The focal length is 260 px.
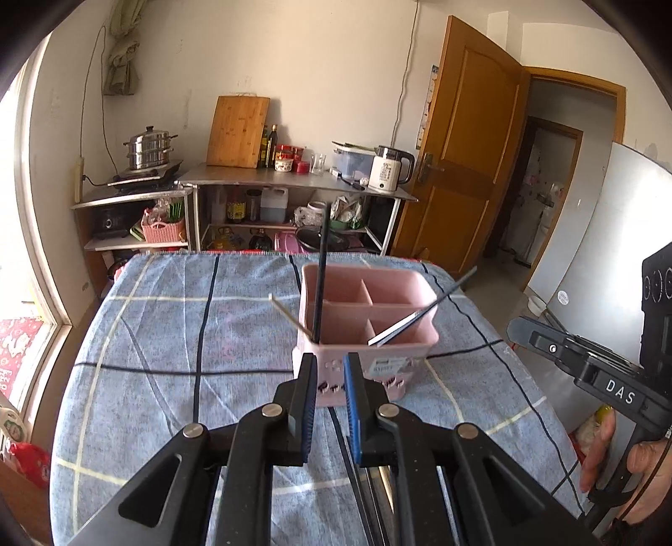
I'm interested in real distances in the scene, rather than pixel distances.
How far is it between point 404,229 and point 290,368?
1.362 meters

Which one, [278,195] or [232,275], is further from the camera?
[278,195]

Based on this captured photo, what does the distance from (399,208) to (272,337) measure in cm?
127.3

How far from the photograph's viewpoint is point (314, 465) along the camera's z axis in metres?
0.230

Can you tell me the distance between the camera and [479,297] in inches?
80.79

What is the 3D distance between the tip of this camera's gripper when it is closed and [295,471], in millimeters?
180

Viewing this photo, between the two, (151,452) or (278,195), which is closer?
(151,452)

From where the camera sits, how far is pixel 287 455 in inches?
2.61

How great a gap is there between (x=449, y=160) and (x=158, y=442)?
5.496 ft

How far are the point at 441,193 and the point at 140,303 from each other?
157.3 cm

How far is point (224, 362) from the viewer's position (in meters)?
0.316

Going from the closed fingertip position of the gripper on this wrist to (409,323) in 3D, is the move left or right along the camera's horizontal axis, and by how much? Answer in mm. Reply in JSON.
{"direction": "right", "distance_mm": 72}

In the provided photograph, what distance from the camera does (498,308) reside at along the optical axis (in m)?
1.981

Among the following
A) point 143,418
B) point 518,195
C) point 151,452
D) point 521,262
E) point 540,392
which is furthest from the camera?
point 521,262

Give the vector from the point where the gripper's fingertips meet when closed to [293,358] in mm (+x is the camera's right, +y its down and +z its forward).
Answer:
(-55, 54, 218)

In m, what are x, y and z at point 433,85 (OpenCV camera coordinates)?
(0.681, -1.415, 1.216)

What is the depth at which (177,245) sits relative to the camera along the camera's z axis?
1.100m

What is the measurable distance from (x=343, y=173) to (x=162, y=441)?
57.90 inches

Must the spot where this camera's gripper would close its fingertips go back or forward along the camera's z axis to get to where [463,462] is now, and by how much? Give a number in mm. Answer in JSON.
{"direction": "back", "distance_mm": 78}

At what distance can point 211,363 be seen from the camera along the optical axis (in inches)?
12.15

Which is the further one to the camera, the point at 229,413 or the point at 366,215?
the point at 366,215

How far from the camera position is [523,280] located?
2671 mm

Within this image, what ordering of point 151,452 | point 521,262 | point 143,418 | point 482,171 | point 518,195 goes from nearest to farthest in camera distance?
point 151,452 < point 143,418 < point 482,171 < point 518,195 < point 521,262

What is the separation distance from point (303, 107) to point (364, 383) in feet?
5.315

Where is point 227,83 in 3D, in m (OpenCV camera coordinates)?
(-0.606, -1.216, 1.021)

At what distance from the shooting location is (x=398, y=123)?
1.398m

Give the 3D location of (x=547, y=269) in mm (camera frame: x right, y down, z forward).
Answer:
(2329, -273, 2076)
